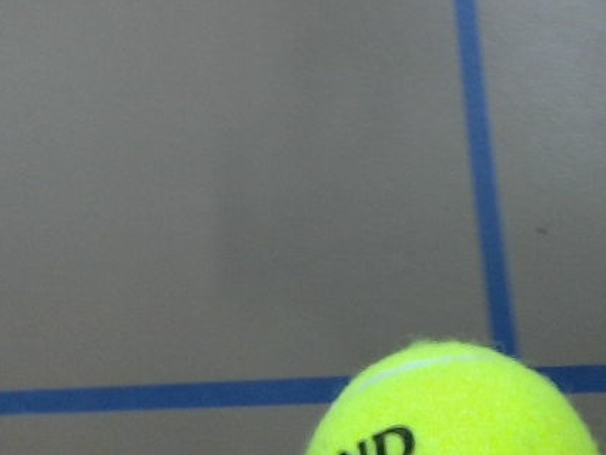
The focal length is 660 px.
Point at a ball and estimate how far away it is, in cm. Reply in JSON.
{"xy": [442, 414], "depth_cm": 12.5}
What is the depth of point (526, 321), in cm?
25.4
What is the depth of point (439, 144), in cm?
28.0
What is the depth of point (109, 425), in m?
0.265
